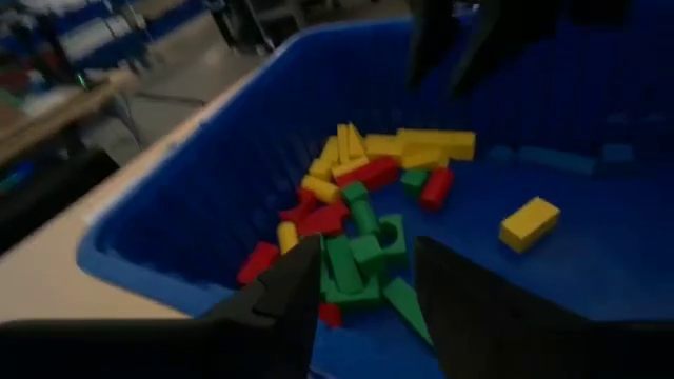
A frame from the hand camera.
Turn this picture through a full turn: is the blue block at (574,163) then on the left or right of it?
Right

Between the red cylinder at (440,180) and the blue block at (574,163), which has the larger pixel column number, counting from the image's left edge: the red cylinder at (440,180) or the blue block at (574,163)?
The blue block

